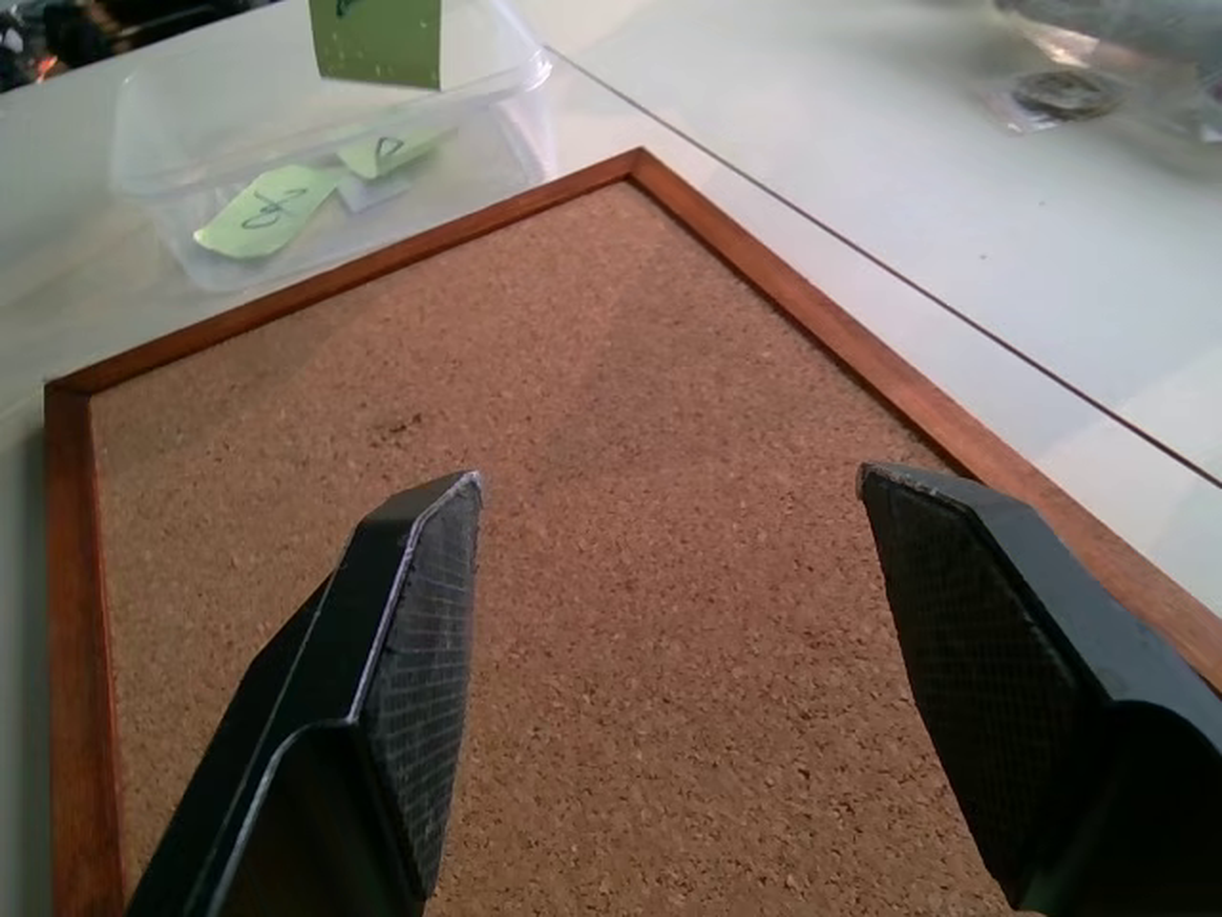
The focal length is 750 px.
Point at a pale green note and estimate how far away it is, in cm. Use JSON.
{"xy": [371, 157], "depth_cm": 41.0}
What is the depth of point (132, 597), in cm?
24.8
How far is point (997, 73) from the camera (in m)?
0.41
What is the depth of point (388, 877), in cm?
6.6
